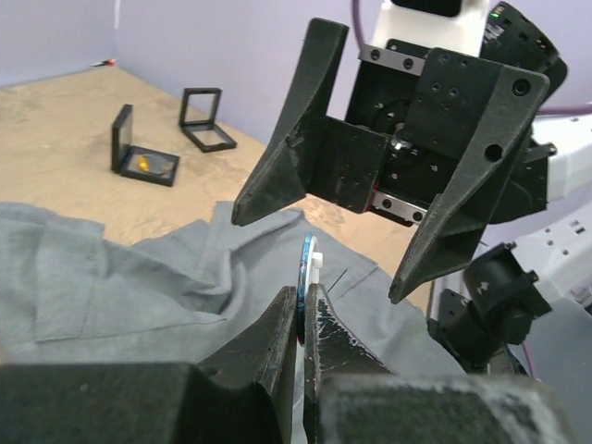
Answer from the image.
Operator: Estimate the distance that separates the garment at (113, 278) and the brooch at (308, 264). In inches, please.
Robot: 8.1
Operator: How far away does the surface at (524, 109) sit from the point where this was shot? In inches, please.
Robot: 6.6
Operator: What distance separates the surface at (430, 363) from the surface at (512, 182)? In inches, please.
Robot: 10.3
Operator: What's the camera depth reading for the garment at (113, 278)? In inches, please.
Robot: 11.5
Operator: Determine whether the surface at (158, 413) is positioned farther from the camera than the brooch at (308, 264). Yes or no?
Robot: No.
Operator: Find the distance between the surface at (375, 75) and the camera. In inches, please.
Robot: 8.8
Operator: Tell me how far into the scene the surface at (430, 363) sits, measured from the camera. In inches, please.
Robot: 18.0
